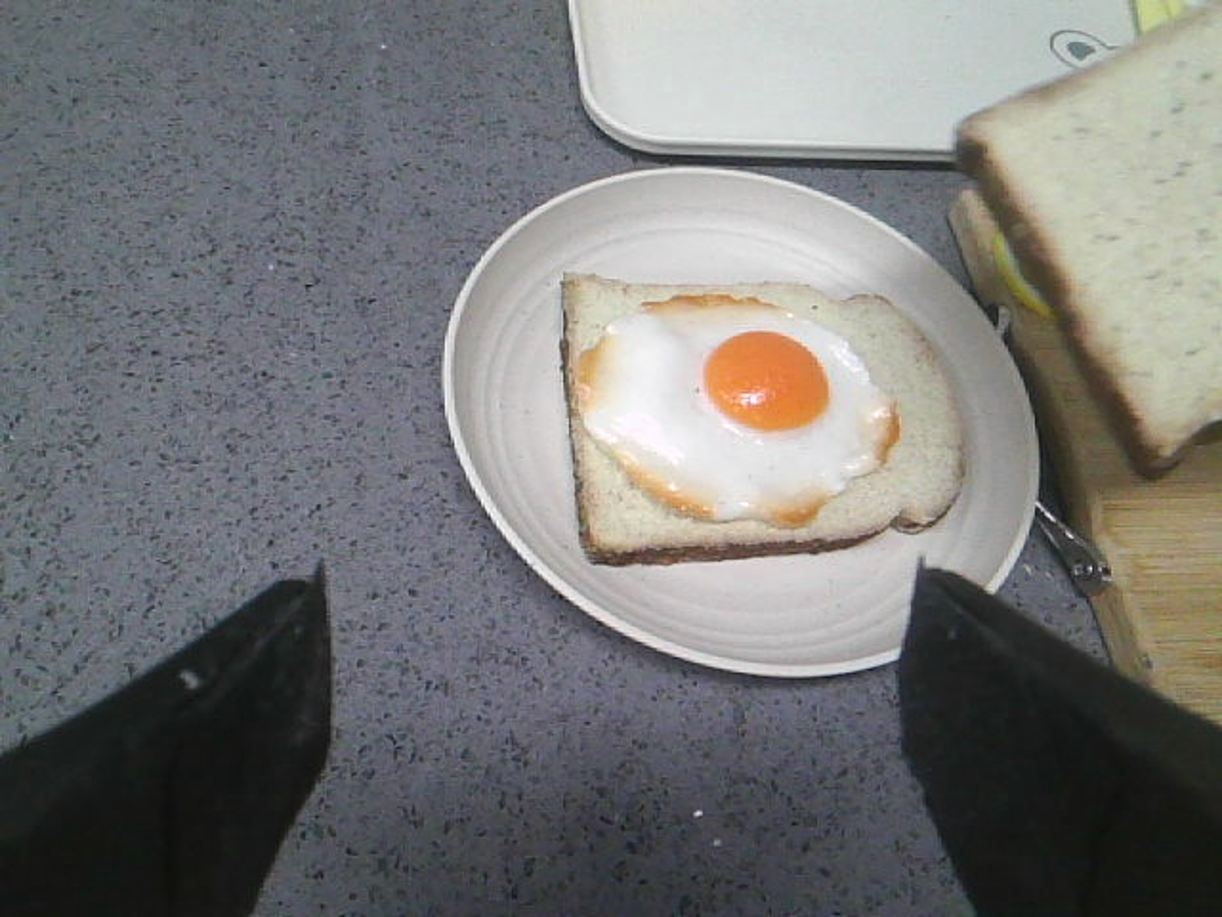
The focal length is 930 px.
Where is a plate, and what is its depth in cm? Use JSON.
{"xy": [514, 381], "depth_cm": 32.3}
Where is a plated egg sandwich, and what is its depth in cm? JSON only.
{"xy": [745, 413], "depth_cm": 30.3}
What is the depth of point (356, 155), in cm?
37.6
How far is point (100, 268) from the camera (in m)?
0.327
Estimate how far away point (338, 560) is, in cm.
28.2
